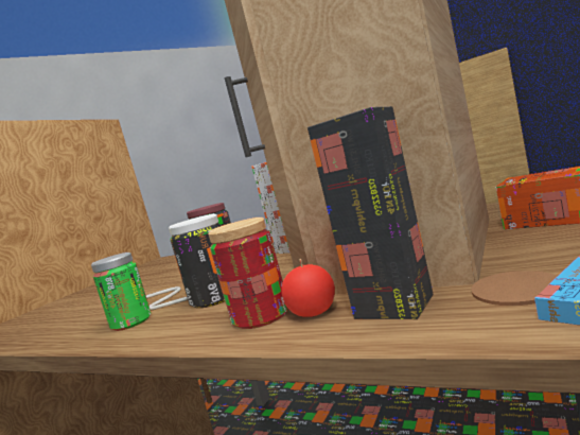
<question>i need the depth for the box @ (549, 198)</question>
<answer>From the viewpoint of this photo, the box @ (549, 198) is 60 centimetres away.</answer>
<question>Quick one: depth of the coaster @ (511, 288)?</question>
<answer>The picture puts the coaster @ (511, 288) at a depth of 42 centimetres.</answer>
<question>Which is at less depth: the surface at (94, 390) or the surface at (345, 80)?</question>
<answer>In the comparison between the surface at (94, 390) and the surface at (345, 80), the closer to the camera is the surface at (345, 80).</answer>
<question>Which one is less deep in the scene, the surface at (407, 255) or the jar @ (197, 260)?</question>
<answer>Between the surface at (407, 255) and the jar @ (197, 260), the one more in the foreground is the surface at (407, 255).</answer>
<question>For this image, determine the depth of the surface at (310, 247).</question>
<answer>Looking through the camera, the surface at (310, 247) is about 56 centimetres away.</answer>
